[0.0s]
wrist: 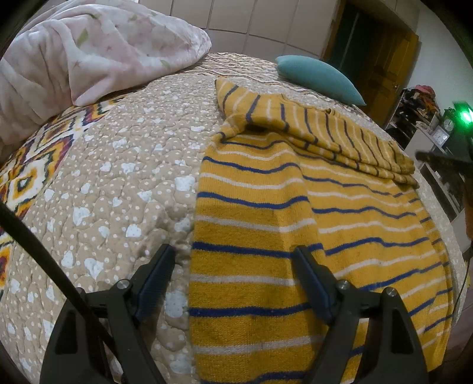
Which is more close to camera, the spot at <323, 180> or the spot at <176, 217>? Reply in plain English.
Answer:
Of the spot at <176, 217> and the spot at <323, 180>, the one nearer the lens is the spot at <176, 217>.
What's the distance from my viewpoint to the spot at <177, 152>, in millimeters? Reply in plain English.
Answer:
The estimated depth of the spot at <177, 152> from the camera is 174 millimeters.
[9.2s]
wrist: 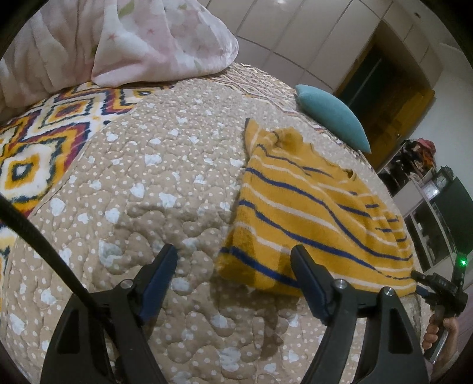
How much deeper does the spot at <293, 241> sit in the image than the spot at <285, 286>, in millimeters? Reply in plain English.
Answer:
Relative to the camera, the spot at <293, 241> is deeper than the spot at <285, 286> by 24 millimeters.
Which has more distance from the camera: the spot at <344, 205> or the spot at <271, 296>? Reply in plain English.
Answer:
Of the spot at <271, 296> and the spot at <344, 205>, the more remote from the camera is the spot at <344, 205>.
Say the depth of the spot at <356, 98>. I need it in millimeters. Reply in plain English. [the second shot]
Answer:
Along the camera's viewing axis, the spot at <356, 98> is 2274 millimeters out.
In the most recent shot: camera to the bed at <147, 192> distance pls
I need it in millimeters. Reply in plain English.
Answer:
The depth of the bed at <147, 192> is 135 millimeters.
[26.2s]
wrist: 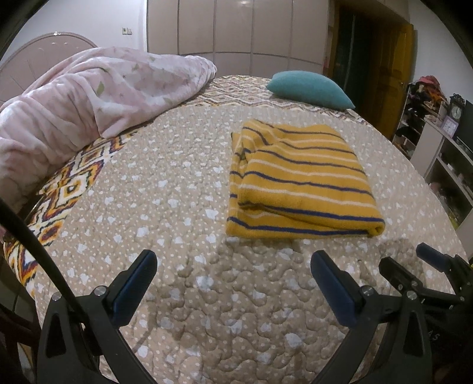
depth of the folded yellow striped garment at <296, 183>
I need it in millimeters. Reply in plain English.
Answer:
Looking through the camera, the folded yellow striped garment at <296, 183> is about 212 millimeters away.
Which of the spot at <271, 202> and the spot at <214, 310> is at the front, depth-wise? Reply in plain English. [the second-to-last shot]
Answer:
Comparing how far the spot at <271, 202> and the spot at <214, 310> are from the camera, the nearer is the spot at <214, 310>.
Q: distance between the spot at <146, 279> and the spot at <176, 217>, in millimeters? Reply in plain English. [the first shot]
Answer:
distance from the spot at <146, 279> to the spot at <176, 217> is roughly 60 millimeters
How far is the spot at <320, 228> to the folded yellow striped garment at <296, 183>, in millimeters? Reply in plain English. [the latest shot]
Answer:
Straight-line distance, the spot at <320, 228> to the folded yellow striped garment at <296, 183>: 63 millimeters.
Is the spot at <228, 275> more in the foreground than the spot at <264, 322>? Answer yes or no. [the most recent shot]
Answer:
No.
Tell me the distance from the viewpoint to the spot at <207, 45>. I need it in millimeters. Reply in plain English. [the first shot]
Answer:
The distance between the camera and the spot at <207, 45> comes out to 658 millimeters.
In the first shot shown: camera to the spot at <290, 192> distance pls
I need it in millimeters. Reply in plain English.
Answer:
The camera sees the spot at <290, 192> at a depth of 142 millimeters.
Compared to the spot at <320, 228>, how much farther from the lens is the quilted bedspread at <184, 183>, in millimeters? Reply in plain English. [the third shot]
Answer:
Relative to the spot at <320, 228>, the quilted bedspread at <184, 183> is further back by 78 millimeters.
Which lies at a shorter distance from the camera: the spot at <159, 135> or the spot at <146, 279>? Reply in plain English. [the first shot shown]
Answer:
Out of the spot at <159, 135> and the spot at <146, 279>, closest to the camera is the spot at <146, 279>.
